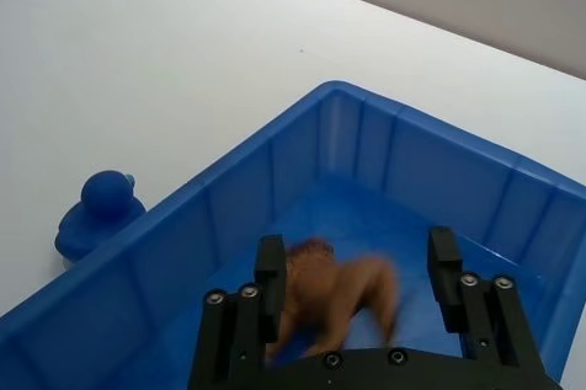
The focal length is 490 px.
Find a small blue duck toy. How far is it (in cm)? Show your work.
Pixel: (99, 210)
Endpoints: (56, 240), (135, 181)
Size in the image = sqrt((135 - 56)^2 + (240 - 181)^2) = 99 px
Real size ≈ 5.3 cm
Distance from the camera = focal length * real size / size in the image = 490 * 5.3 / 99 = 26.2 cm
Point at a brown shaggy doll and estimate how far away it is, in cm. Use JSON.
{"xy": [335, 294], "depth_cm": 23.8}
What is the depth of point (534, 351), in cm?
13.0
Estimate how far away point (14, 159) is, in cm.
34.2
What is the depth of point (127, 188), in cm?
27.4
